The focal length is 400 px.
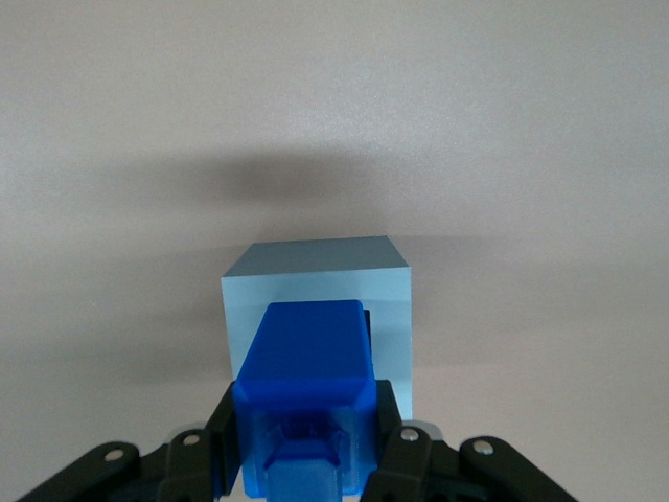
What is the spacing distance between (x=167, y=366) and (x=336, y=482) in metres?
0.215

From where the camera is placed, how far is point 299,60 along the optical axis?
246 mm

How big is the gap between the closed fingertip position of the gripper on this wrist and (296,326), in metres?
0.027

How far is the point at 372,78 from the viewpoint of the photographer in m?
0.250

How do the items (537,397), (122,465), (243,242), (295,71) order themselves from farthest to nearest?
(537,397) > (243,242) > (295,71) > (122,465)

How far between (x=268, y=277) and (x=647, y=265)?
26.5 cm

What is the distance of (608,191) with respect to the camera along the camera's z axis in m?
0.268

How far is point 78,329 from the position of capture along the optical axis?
28.0cm

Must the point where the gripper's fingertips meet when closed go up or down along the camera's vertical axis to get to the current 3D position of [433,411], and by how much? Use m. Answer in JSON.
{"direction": "down", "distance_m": 0.066}

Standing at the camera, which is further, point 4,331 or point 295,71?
point 4,331

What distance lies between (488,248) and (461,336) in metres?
0.066

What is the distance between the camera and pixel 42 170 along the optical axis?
0.256 m

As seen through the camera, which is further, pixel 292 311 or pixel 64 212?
pixel 64 212

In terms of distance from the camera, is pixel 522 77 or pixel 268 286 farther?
pixel 522 77

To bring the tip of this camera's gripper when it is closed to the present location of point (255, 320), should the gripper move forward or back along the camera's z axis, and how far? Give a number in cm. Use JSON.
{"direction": "forward", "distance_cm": 4.4}

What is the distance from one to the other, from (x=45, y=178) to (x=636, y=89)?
383 mm

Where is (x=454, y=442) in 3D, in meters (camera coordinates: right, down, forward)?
(0.088, 0.146, 0.305)

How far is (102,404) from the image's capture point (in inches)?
11.51

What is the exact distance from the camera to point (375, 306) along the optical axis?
0.198 metres

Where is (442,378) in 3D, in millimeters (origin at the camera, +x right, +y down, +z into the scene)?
(76, 93, 294)

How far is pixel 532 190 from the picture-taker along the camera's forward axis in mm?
267

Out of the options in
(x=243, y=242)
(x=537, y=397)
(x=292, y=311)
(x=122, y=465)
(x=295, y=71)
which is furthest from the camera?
(x=537, y=397)

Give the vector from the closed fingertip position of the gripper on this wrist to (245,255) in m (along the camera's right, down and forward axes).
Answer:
(-0.046, -0.051, 0.083)

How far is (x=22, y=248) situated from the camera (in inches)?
10.50

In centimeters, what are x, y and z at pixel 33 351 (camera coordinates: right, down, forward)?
(-21.6, 7.1, 28.2)

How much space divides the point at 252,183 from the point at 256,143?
0.083 ft

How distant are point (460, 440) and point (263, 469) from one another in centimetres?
22.9
